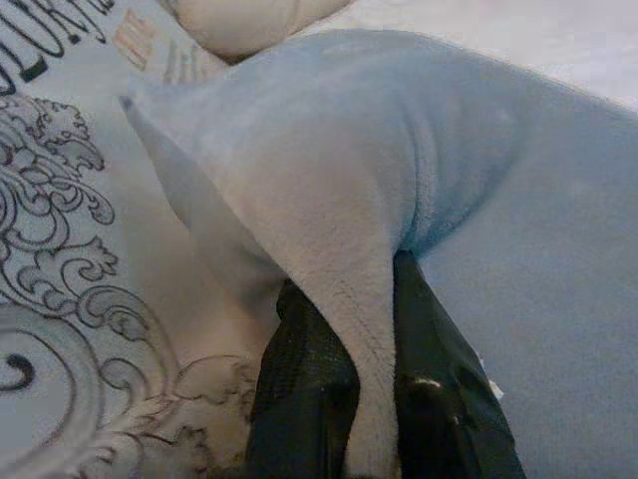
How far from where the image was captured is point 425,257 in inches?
3.98

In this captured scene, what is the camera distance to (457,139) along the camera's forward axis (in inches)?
4.25

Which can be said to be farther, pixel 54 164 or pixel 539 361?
pixel 54 164

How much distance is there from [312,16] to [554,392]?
3.093 ft

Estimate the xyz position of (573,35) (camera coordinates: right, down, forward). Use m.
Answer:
(0.297, -0.242, 0.479)

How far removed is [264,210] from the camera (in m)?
0.080

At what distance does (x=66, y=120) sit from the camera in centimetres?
23.3

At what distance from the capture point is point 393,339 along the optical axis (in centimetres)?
6.4

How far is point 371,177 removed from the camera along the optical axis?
0.267 feet

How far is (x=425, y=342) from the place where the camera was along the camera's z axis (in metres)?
0.062

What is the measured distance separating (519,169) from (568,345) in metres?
0.052

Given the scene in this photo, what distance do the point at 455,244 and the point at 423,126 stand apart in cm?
3.1

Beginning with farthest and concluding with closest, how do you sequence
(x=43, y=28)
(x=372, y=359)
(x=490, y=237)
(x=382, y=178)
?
(x=43, y=28), (x=490, y=237), (x=382, y=178), (x=372, y=359)

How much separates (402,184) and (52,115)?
227 millimetres

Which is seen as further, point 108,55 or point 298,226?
point 108,55

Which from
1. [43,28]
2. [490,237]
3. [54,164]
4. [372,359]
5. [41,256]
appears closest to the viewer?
[372,359]

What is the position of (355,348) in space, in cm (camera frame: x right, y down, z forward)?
(0.5, 1.7, 6.3)

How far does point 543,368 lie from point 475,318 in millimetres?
17

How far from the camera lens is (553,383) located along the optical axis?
0.081 m

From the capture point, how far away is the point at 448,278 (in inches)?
3.89

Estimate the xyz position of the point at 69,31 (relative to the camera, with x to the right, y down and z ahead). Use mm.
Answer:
(-203, -167, 324)

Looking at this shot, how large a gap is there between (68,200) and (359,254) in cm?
16.1
